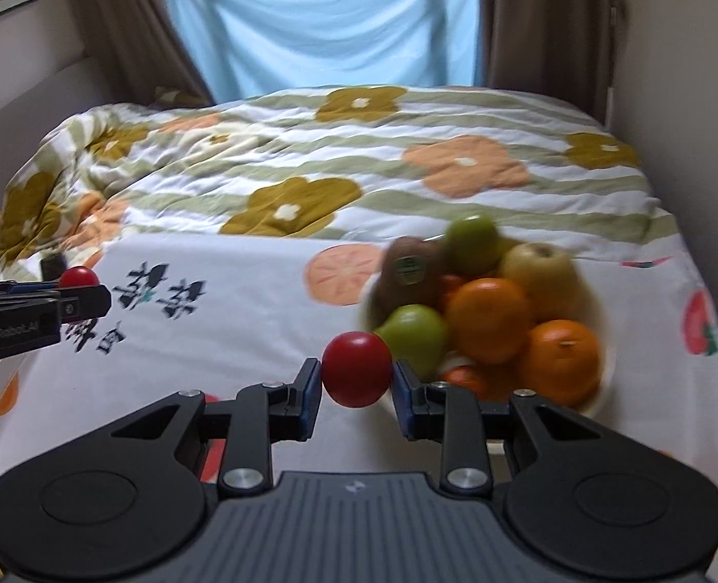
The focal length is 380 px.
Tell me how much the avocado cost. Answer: I can't tell the avocado's price from a photo.
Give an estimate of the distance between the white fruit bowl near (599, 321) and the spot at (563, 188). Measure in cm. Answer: 58.7 centimeters.
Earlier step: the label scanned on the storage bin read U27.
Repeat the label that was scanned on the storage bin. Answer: U27
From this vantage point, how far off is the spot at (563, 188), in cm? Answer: 72.4 centimeters.
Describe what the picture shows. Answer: A black two-fingered gripper is over a table with a white patterned cloth, near a pale bowl of assorted fruit, with a bed covered in floral bedding and a curtained window behind and part of another dark device at the left edge.
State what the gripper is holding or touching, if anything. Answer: The gripper is holding a small, round red object between its fingertips.
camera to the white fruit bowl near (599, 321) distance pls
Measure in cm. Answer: 25.6 centimeters.
